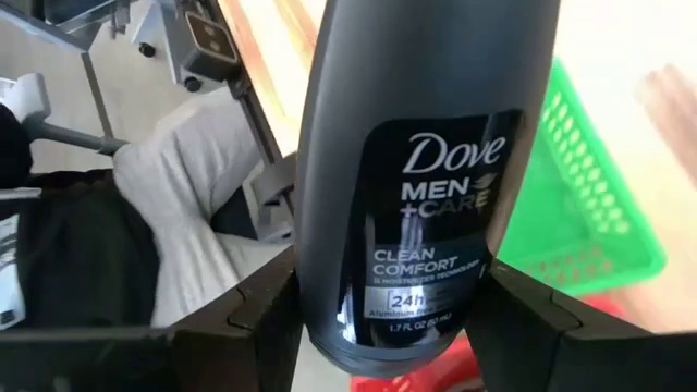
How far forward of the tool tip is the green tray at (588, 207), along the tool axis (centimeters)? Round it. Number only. 8
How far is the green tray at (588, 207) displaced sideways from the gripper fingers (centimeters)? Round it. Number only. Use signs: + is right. 12
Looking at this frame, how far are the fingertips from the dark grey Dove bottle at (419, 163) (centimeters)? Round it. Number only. 5
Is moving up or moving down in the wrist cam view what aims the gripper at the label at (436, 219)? up
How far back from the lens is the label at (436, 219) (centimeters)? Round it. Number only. 7
